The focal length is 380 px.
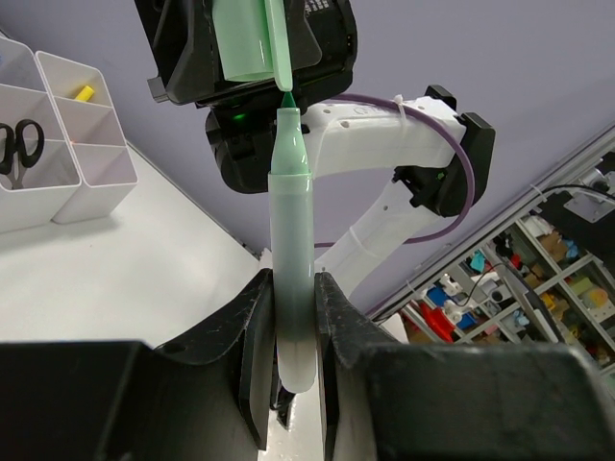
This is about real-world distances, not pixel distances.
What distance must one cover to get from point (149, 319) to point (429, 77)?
615 millimetres

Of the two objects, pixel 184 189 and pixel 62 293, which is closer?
pixel 62 293

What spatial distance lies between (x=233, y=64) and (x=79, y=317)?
382 millimetres

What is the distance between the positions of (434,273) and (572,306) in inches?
157.29

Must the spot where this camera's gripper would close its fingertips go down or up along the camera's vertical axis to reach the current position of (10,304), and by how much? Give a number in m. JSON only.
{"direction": "down", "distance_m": 0.047}

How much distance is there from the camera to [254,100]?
0.283 m

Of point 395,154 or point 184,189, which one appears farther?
point 184,189

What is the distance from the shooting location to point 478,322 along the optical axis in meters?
3.895

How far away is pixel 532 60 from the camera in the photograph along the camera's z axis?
0.672 metres

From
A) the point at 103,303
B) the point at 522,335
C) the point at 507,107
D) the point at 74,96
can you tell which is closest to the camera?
the point at 103,303

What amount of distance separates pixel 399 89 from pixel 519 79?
0.724 ft

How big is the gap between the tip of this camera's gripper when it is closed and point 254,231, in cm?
69.9

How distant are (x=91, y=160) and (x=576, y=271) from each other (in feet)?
14.787

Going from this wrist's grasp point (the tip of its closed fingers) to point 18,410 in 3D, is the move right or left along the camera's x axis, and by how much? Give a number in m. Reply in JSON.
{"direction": "left", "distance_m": 0.018}

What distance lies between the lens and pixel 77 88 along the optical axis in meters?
0.486

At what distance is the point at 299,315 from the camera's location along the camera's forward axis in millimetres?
120

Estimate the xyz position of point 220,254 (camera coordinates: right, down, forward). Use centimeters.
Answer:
(-16.5, 3.3, 69.4)

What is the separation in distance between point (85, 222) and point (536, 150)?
2.614 ft

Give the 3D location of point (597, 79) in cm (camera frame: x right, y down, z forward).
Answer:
(52.6, -28.8, 68.3)

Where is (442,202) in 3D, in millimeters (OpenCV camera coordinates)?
(150, -38, 426)

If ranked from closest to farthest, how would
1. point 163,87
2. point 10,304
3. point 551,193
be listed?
point 163,87 → point 10,304 → point 551,193

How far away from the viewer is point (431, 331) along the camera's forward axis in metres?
1.462

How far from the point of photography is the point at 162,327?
18.36 inches

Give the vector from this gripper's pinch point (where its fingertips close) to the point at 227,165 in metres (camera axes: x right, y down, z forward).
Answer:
(-0.058, -0.070, 0.139)

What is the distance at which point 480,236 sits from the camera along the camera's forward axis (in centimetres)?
79.6

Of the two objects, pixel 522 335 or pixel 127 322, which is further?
pixel 522 335

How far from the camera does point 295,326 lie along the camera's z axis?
0.118 meters
